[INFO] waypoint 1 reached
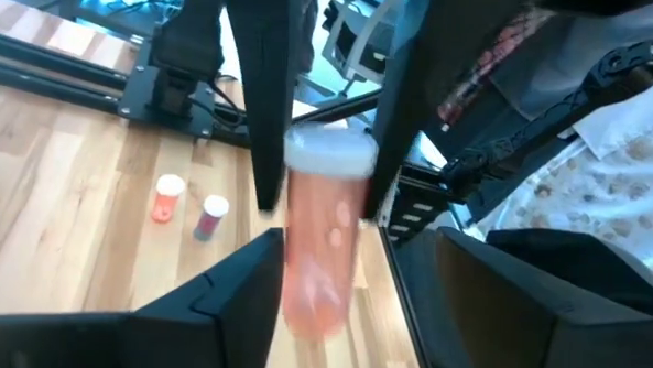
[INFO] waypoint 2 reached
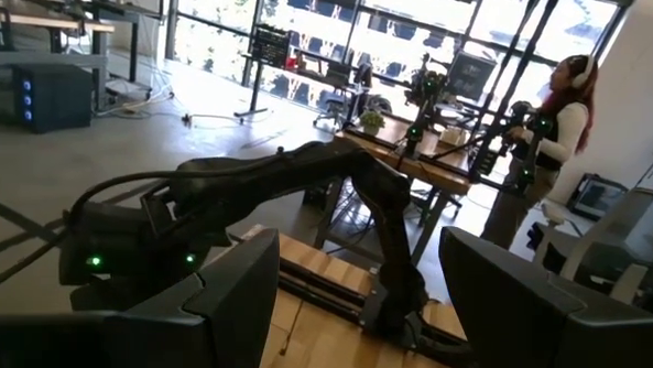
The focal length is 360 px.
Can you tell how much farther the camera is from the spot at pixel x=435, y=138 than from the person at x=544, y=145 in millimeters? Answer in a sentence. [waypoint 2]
Relative to the camera, the spot at pixel x=435, y=138 is deeper than the person at x=544, y=145 by 387 millimetres.
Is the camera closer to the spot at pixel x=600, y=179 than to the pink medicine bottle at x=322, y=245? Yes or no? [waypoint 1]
no
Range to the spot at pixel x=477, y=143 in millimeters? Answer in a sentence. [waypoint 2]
Along the camera's viewing axis, the spot at pixel x=477, y=143 is 2309 millimetres out.
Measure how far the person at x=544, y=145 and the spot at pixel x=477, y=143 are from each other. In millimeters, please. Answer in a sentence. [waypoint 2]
The Euclidean distance from the person at x=544, y=145 to the spot at pixel x=477, y=143 measures 400 millimetres.
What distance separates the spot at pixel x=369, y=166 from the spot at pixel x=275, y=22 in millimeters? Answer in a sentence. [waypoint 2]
In the real scene, the spot at pixel x=369, y=166 and the spot at pixel x=275, y=22 are separated by 4526 millimetres, point to point.
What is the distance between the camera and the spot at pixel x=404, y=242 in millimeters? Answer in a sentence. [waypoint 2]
The spot at pixel x=404, y=242 lies at roughly 592 millimetres from the camera.
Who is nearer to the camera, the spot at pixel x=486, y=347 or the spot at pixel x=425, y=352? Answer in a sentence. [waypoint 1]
Between the spot at pixel x=486, y=347 and the spot at pixel x=425, y=352, the lens is nearest to the spot at pixel x=486, y=347.
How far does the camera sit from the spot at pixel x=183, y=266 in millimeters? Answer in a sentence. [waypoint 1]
Measured from the camera, the spot at pixel x=183, y=266 is 408 millimetres away.
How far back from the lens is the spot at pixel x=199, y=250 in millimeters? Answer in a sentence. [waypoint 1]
Seen from the camera, the spot at pixel x=199, y=250 lies at a depth of 431 millimetres.
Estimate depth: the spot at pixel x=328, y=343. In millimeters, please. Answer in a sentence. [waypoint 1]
Looking through the camera, the spot at pixel x=328, y=343 is about 434 millimetres away.
